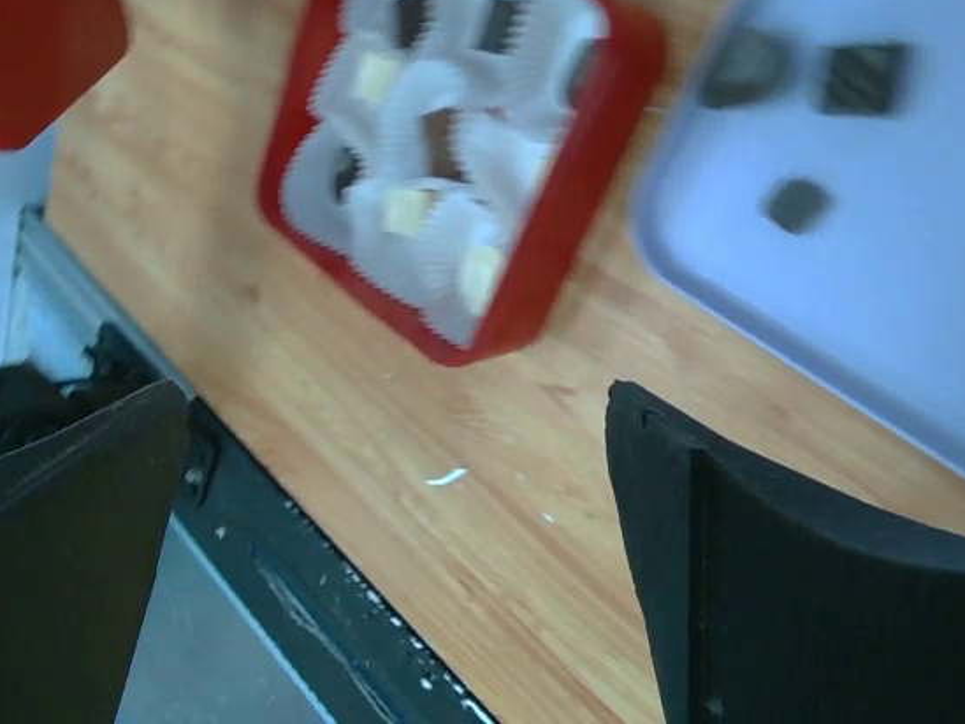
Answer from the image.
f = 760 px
Distance the end effector must still advance to draw even with the tray at <953, 285>? -> About 10.1 cm.
how far is the hand from the red box at <575, 217> at the finger tips -> approx 22.5 cm
fingertips to the red lid at <11, 4>, forward component along the approach axis only? -> The red lid at <11, 4> is 25.9 cm ahead.
how far left-right is the red lid at <11, 4> relative to the hand -> My estimate is 19.4 cm left.
In image terms, is the tray at <953, 285> left of the end effector? -> no
